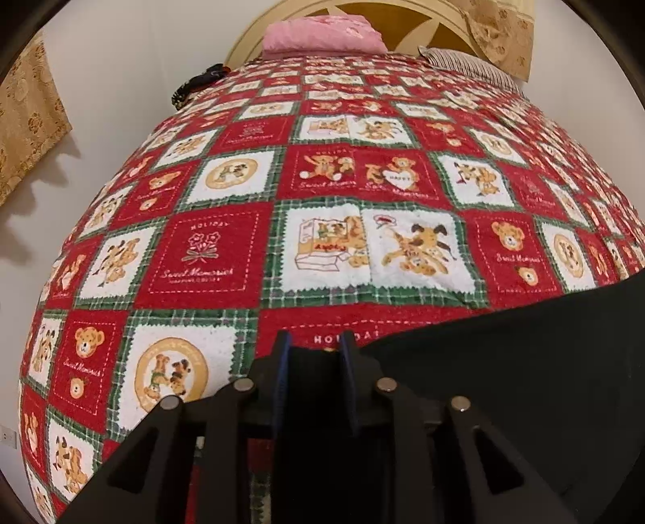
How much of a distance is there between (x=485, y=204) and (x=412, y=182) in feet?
0.24

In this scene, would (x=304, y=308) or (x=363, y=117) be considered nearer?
(x=304, y=308)

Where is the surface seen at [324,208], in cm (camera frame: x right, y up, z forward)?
(0.7, 5.1, 18.5)

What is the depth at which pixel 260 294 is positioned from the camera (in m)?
0.15

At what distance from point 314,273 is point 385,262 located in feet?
0.15

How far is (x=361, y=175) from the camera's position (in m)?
0.21

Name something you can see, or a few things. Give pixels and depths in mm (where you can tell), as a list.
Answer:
- patchwork quilt (217,250): 168 mm
- headboard (403,12)
- pants (503,382): 93 mm

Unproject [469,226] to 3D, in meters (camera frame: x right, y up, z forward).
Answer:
(0.125, 0.040, 0.169)

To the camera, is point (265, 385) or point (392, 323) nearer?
point (265, 385)

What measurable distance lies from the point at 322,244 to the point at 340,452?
12.6cm

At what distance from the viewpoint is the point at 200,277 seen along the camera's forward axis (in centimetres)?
15.6

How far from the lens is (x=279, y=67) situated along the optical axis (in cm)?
60.8

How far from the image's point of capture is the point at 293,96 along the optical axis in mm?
367

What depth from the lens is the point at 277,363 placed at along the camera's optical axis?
88 mm

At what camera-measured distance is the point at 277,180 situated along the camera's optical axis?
0.21 meters

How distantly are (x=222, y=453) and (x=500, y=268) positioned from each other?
196 mm

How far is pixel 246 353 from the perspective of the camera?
4.99 inches
